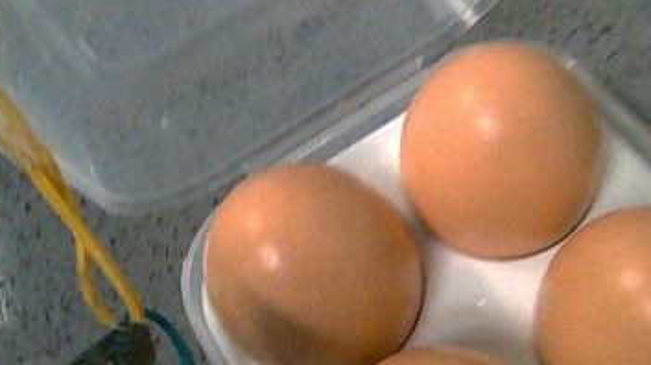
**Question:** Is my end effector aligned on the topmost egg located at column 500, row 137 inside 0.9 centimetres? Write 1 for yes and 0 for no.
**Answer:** 0

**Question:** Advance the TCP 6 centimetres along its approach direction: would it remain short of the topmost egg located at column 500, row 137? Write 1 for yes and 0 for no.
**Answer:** 0

